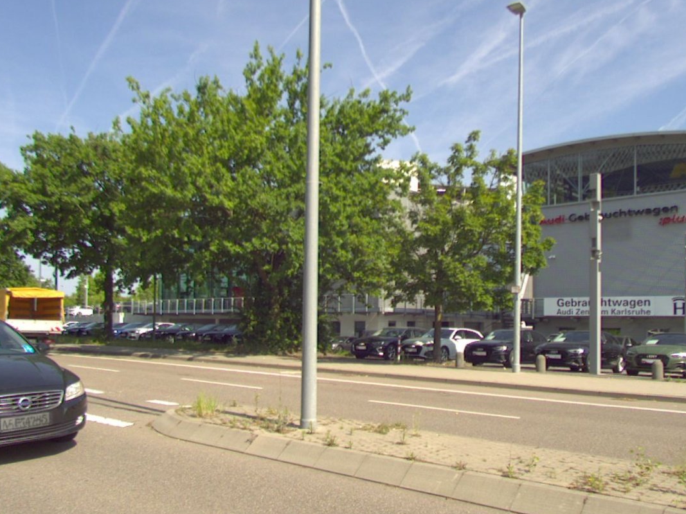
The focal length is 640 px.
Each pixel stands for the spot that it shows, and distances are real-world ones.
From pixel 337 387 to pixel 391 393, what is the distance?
1532 millimetres

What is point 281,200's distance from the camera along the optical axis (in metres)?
23.6

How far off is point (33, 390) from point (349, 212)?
64.7 feet

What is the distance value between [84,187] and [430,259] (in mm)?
18037

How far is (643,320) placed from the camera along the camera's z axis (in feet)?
112

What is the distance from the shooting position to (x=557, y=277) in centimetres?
3760

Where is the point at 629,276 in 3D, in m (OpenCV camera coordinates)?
(15.61, 1.06, 34.98)

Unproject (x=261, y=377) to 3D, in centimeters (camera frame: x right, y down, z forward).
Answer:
(-222, 320, 1735)

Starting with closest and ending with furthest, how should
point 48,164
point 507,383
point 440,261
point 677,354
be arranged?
point 507,383
point 677,354
point 440,261
point 48,164

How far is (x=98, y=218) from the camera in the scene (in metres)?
34.0

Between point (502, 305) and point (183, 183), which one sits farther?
point (183, 183)

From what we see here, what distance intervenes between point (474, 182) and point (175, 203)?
11.1 metres

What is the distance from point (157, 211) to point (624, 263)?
24737 mm

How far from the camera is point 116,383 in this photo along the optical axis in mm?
14116

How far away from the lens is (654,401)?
13.3m

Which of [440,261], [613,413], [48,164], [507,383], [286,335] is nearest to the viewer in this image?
[613,413]

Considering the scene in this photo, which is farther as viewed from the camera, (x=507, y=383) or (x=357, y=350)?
(x=357, y=350)

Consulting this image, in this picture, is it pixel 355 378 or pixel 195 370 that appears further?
pixel 195 370

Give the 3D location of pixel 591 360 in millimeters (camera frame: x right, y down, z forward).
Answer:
(7497, 3041, 19149)

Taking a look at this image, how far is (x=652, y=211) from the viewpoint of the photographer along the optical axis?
34.5 meters

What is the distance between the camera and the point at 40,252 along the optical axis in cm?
3550

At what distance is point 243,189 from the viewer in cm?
2504

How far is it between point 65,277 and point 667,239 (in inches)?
1346
